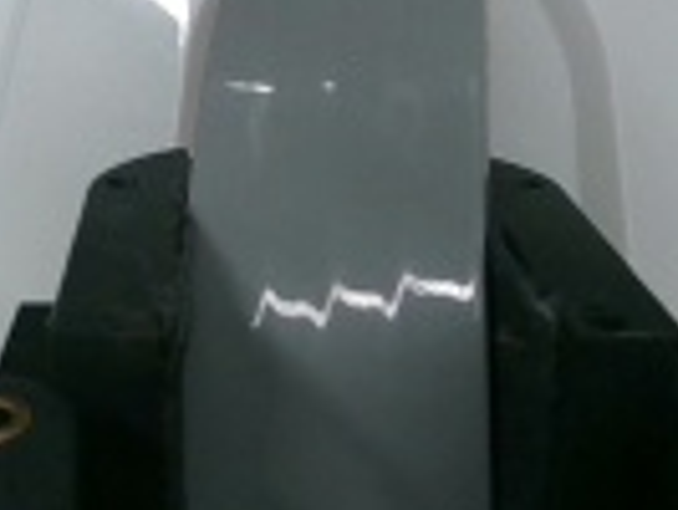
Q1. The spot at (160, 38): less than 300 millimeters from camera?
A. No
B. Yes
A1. B

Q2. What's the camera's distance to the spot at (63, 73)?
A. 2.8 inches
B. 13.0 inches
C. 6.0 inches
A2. C

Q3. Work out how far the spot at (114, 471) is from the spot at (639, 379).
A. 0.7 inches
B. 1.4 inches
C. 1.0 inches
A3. B

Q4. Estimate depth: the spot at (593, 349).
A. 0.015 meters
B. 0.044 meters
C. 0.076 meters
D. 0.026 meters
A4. C

